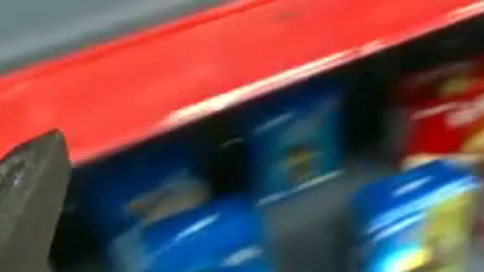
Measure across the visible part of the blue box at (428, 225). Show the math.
Physical span ≈ 10.8 cm
Endpoints: (360, 250), (472, 210)
Span in pixels = √((472 − 360)² + (250 − 210)²) = 119 px
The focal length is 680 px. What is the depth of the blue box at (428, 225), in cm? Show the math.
Depth = focal length × physical span / span in pixels = 680 × 10.8 / 119 = 61.7 cm
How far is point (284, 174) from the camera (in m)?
0.714
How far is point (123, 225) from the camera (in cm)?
62.2
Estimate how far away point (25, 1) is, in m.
0.279
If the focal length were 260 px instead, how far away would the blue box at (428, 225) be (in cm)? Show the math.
Depth = focal length × physical span / span in pixels = 260 × 10.8 / 119 = 23.6 cm
